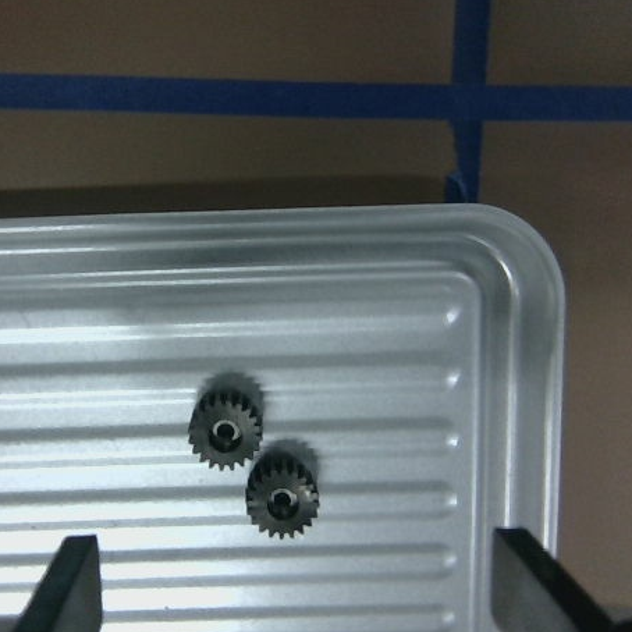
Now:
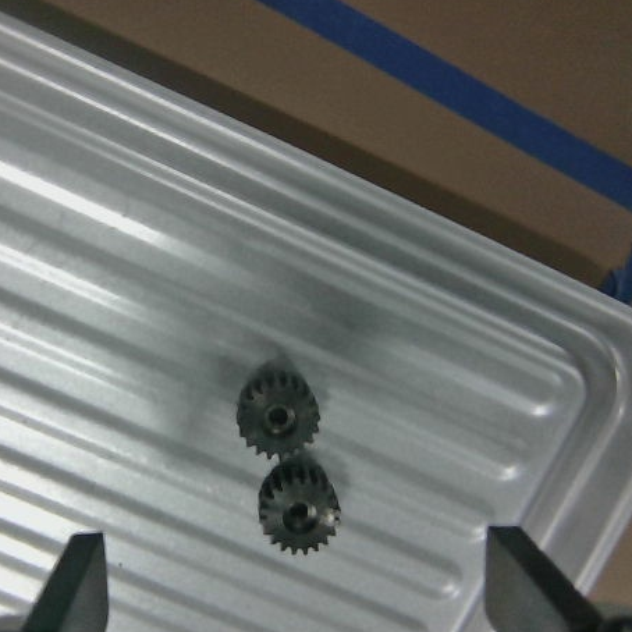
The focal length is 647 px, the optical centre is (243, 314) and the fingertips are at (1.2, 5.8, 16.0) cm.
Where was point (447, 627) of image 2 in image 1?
[465, 536]
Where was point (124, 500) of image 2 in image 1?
[142, 554]
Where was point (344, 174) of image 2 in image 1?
[175, 215]
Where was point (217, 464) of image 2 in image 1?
[203, 490]
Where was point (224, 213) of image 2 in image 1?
[105, 288]
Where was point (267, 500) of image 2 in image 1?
[249, 503]
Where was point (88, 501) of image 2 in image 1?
[114, 568]
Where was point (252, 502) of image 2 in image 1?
[244, 508]
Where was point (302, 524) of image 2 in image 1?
[287, 509]
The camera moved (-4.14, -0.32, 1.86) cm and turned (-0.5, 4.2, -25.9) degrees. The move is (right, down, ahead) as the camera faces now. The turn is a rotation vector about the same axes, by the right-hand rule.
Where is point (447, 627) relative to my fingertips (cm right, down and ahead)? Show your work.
Same point in image 1: (465, 536)
Lens distortion: small
With the camera's turn undone = (465, 536) rotated by (0.5, -4.2, 25.9) degrees = (300, 589)
Shift in x = 300 − 447 = -147 px
Pixels from centre = 300 − 243 = 57 px
Depth = (focal length × move right − pixels from centre × move ahead) ÷ shift = (647 × (-4.14) − 57 × 1.86) ÷ (-147) = (-2678.58 − 106.02) ÷ (-147) = -2784.6 ÷ (-147) = 18.9 cm
Right of the camera = (x − centre x) × depth ÷ focal length = (447 − 243) × 18.9 ÷ 647 = 6.0 cm
Down from the camera = (y − centre y) × depth ÷ focal length = (627 − 314) × 18.9 ÷ 647 = 9.1 cm
Offset = (right, down, depth) − fingertips = (6.0, 9.1, 18.9) − (1.2, 5.8, 16.0) = (4.8, 3.3, 2.9) cm
Between the fingers? no
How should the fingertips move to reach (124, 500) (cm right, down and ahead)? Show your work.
Same point in image 1: (142, 554)
Lens distortion: small
With the camera's turn undone = (142, 554) rotated by (0.5, -4.2, 25.9) degrees = (-1, 473)
Shift in x = -1 − 124 = -125 px
Pixels from centre = -1 − 243 = -244 px
Depth = (focal length × move right − pixels from centre × move ahead) ÷ shift = (647 × (-4.14) − (-244) × 1.86) ÷ (-125) = (-2678.58 − (-453.84)) ÷ (-125) = -2224.74 ÷ (-125) = 17.8 cm
Right of the camera = (x − centre x) × depth ÷ focal length = (124 − 243) × 17.8 ÷ 647 = -3.3 cm
Down from the camera = (y − centre y) × depth ÷ focal length = (500 − 314) × 17.8 ÷ 647 = 5.1 cm
Offset = (right, down, depth) − fingertips = (-3.3, 5.1, 17.8) − (1.2, 5.8, 16.0) = (-4.5, -0.7, 1.8) cm
Between the fingers? no
